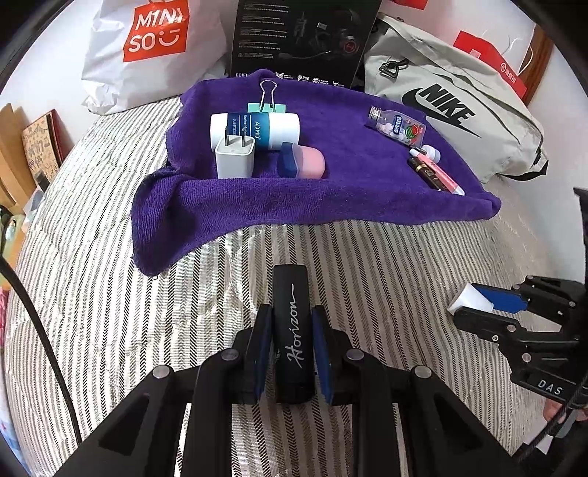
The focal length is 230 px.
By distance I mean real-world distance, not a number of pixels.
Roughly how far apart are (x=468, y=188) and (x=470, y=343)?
19.0 centimetres

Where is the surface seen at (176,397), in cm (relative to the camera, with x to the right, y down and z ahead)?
(-4.1, 5.1, 6.0)

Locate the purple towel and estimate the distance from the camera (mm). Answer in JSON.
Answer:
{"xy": [331, 191], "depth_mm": 136}

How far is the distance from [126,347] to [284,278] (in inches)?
4.20

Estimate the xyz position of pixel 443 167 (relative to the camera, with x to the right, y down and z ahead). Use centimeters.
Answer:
(21.0, -11.9, 24.2)

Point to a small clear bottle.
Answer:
(399, 123)

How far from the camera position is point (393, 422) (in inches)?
1.77

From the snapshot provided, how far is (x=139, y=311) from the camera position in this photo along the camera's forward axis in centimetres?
11.2

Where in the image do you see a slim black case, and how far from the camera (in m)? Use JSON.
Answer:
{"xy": [292, 330], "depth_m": 0.112}

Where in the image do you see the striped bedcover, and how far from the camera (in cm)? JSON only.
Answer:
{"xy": [110, 294], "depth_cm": 11.2}

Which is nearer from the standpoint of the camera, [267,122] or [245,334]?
[245,334]

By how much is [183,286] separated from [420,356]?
16.2cm

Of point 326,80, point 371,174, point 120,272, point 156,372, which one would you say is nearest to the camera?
point 156,372

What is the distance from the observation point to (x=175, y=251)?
0.13 meters

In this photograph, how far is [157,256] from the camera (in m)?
0.11

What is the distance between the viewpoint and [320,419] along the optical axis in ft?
0.32

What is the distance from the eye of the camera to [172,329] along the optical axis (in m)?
0.11

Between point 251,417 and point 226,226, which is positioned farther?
point 226,226

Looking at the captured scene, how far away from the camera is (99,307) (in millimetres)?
106

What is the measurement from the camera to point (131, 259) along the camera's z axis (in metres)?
0.12

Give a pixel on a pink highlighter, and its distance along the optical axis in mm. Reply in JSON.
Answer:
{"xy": [439, 173], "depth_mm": 218}

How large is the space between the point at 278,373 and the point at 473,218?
0.26 meters
